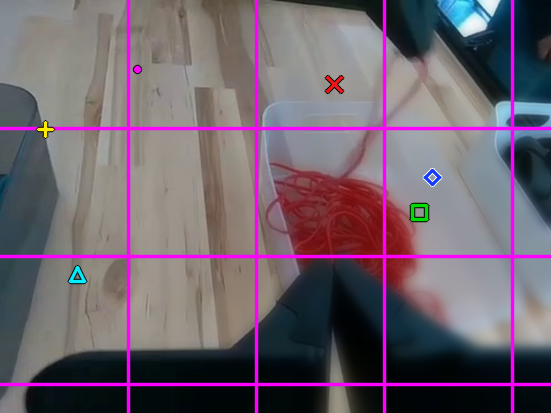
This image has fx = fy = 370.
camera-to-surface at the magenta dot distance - 41.1 cm
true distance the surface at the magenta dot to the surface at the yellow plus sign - 12.0 cm
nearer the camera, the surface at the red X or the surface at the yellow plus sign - The surface at the yellow plus sign
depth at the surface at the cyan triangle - 26.6 cm
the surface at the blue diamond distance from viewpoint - 39.2 cm
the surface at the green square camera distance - 35.8 cm
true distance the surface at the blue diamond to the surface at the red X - 16.9 cm
